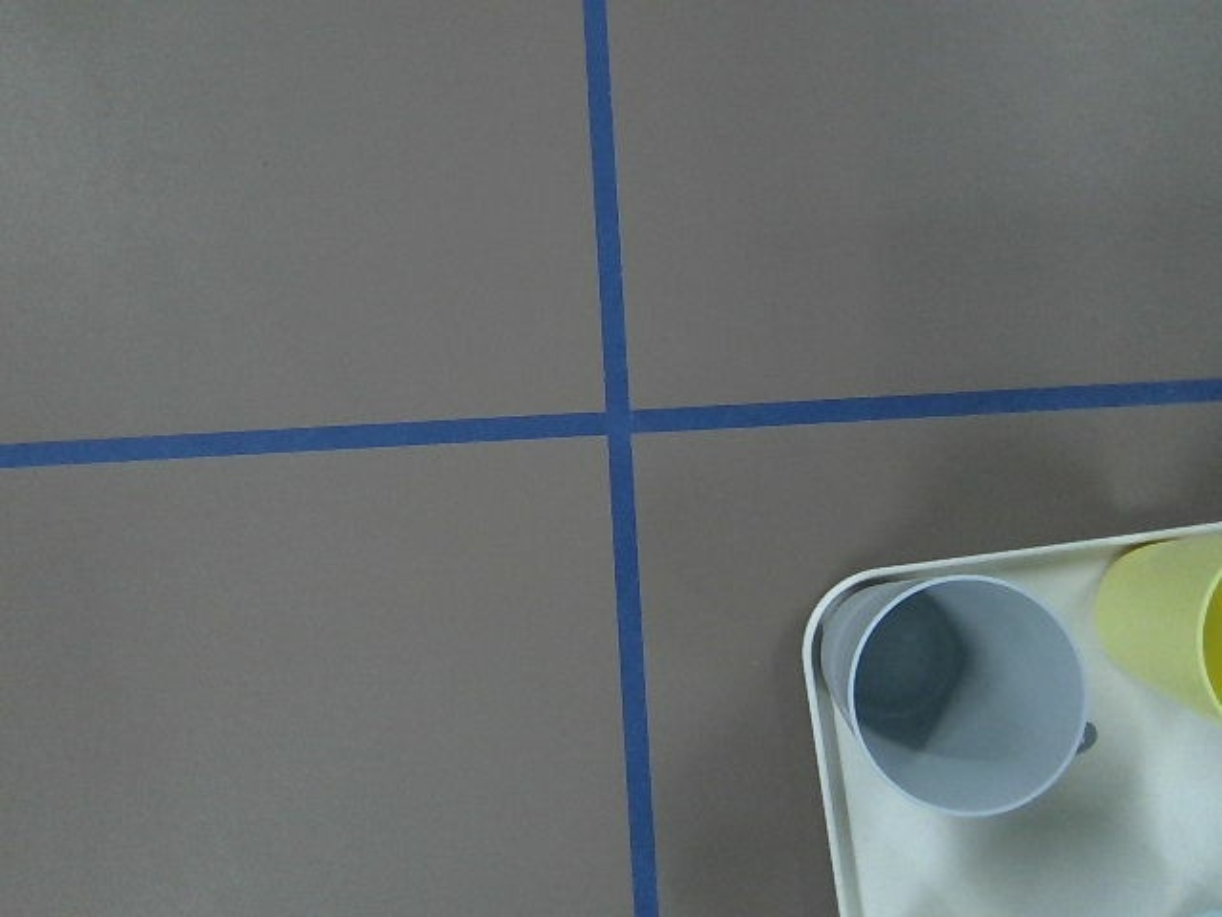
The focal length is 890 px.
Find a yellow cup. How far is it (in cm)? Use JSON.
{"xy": [1159, 593], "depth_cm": 31.6}
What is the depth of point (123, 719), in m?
0.362
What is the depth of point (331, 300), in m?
0.373
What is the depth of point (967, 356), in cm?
37.3
